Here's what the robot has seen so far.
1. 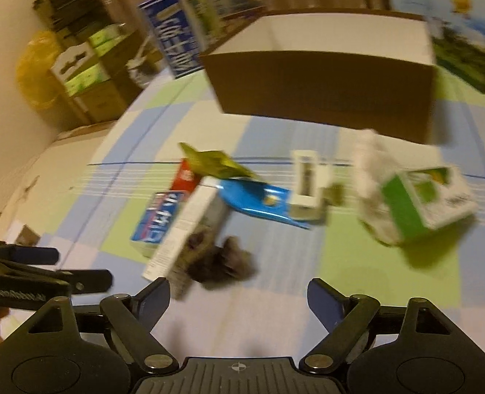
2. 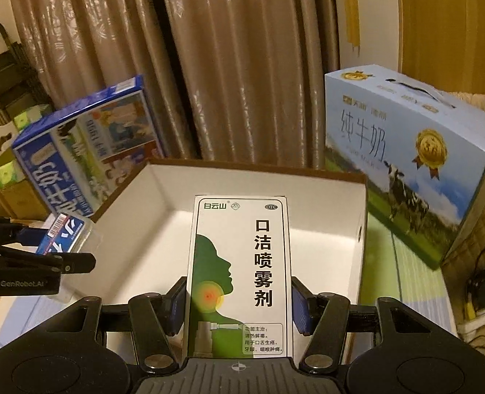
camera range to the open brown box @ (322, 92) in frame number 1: 13.4 in
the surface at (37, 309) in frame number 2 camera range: 14.2 in
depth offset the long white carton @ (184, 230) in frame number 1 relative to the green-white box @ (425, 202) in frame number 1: 3.9 in
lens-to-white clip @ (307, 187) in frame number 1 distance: 11.1 in
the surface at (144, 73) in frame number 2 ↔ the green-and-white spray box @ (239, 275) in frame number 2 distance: 56.1 in
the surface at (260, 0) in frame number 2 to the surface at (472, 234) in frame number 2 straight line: 48.3 in
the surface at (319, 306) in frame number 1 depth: 4.2 in
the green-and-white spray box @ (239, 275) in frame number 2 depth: 4.9 in
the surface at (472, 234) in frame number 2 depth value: 18.0 in
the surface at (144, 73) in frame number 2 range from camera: 49.9 in
